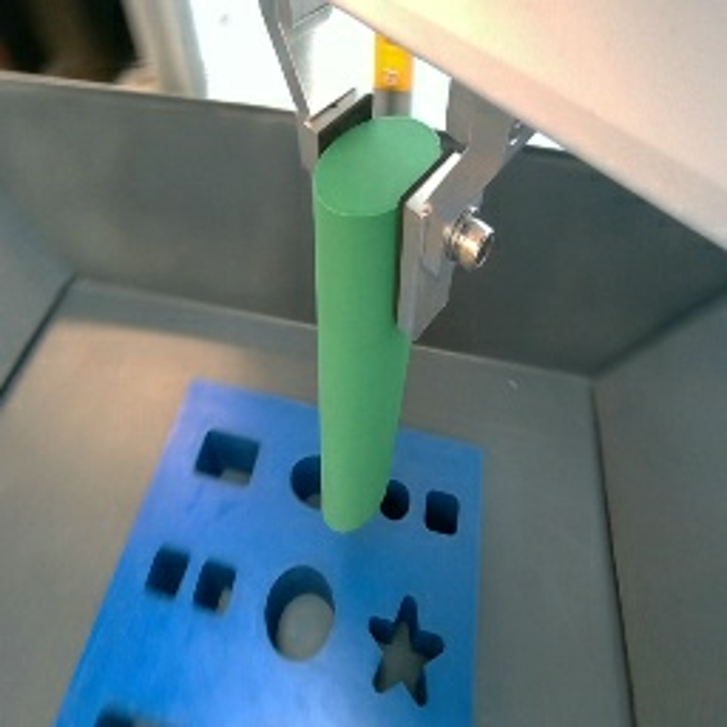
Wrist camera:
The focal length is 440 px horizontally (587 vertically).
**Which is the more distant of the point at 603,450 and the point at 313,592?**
Probably the point at 603,450.

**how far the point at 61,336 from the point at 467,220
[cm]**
~45.5cm

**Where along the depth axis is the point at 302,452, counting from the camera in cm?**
Estimated at 32.1cm.

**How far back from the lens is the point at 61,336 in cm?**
Somewhere near 43.4cm.

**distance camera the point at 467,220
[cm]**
The point at 467,220 sits about 11.0cm away.

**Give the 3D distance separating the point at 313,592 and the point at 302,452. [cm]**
They're about 7.5cm apart.

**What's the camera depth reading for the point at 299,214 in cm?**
It's 39.2cm away.

